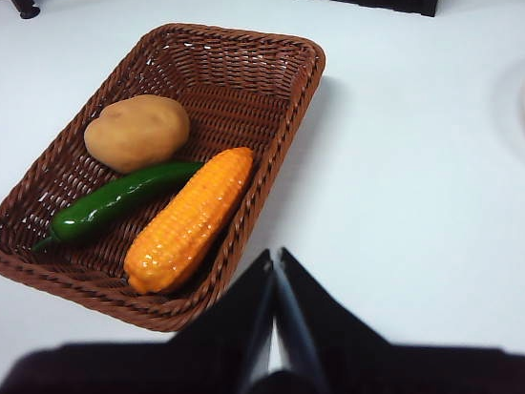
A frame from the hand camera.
How much does the potato near (136, 131) measure along its longest side? Answer in a sentence. -> My estimate is 9.0 cm.
I'd like to know the width of the potato near (136, 131). Tell me briefly. -> Probably around 6.1 cm.
Estimate the camera's range to the bench near (420, 198). Tell me briefly. -> Estimated at 37.8 cm.
The potato near (136, 131) and the bench near (420, 198): distance? Answer in a sentence. -> The distance is about 25.0 cm.
